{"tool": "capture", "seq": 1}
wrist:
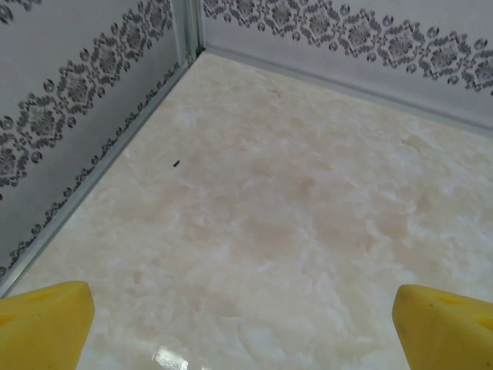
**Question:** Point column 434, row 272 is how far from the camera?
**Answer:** 13.0in

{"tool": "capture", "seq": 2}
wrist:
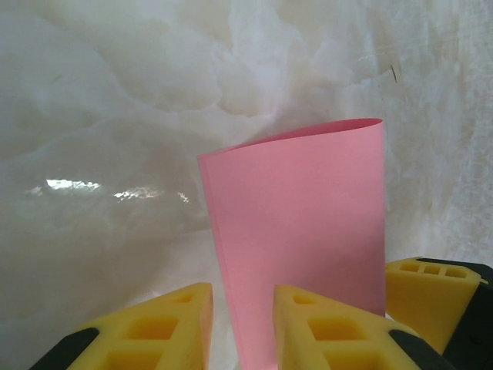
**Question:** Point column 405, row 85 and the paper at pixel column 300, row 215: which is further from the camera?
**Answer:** Point column 405, row 85

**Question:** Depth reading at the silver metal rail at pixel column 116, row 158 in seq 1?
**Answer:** 15.8in

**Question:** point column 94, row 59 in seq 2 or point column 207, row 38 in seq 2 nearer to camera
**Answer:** Point column 94, row 59 in seq 2

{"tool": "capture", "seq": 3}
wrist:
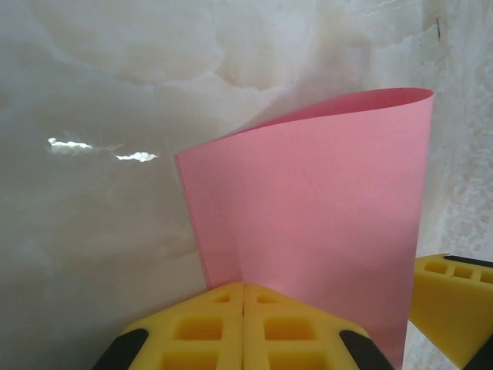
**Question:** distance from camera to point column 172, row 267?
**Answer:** 3.0in

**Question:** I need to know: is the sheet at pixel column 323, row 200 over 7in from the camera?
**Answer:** Nope

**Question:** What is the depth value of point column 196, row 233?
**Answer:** 3.1in

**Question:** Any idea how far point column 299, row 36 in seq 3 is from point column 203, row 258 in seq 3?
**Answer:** 2.8in

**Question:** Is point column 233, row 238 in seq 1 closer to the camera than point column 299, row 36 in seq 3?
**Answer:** Nope

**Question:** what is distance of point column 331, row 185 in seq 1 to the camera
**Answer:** 15.2in

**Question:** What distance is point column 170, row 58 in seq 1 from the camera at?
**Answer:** 21.1in

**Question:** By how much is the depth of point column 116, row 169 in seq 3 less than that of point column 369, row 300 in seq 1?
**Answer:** 9.9in

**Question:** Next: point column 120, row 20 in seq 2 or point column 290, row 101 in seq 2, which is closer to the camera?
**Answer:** Point column 120, row 20 in seq 2

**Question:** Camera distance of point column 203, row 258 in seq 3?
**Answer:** 3.3in

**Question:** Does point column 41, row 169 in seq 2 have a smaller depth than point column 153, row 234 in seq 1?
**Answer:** Yep

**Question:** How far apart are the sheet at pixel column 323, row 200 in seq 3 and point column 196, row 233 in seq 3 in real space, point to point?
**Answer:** 1.8in

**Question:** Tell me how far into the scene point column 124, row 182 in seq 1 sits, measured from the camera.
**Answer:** 14.9in

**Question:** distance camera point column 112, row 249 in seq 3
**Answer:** 2.6in

